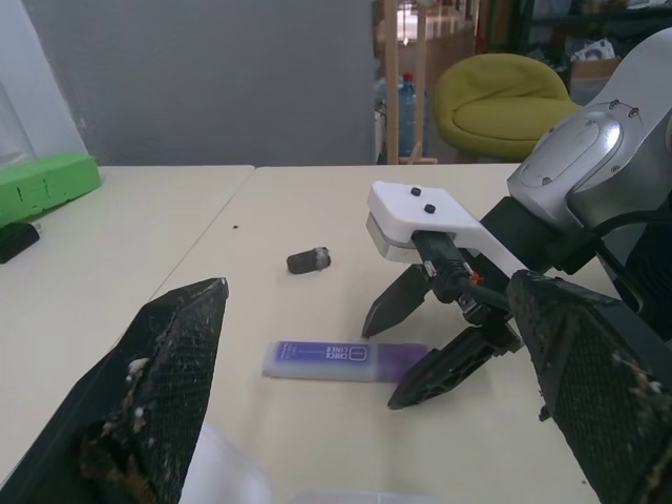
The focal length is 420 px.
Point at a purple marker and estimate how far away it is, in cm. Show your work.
Position in the image: (290, 359)
Edge pixels: (345, 343), (345, 380)
Size in the image = 380 - 343 = 37 px
Real size ≈ 2.6 cm
Depth = focal length × real size / size in the image = 420 × 2.6 / 37 = 29.5 cm
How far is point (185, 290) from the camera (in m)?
0.09
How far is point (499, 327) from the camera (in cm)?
20.9
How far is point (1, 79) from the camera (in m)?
0.62
